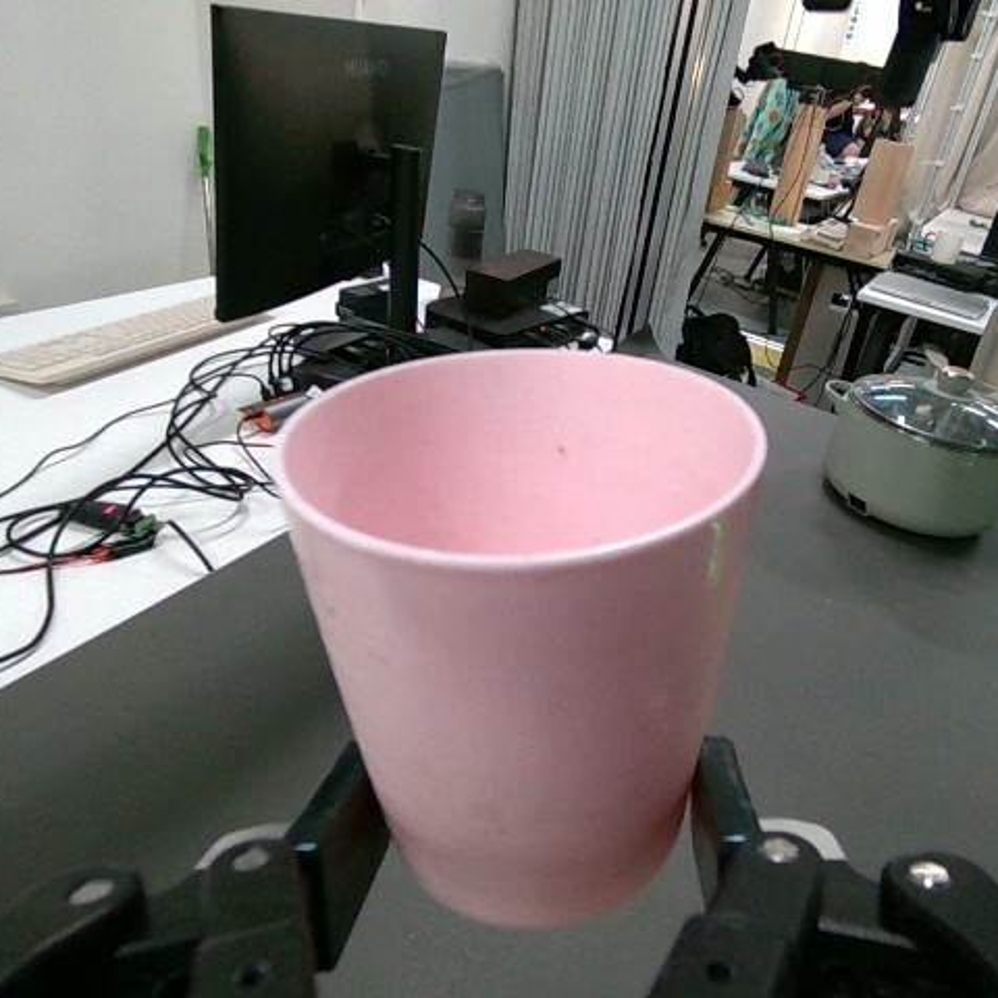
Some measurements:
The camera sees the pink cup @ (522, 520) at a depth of 16.1 centimetres.
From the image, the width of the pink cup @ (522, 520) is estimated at 5.8 centimetres.
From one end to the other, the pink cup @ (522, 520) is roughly 9.7 centimetres.
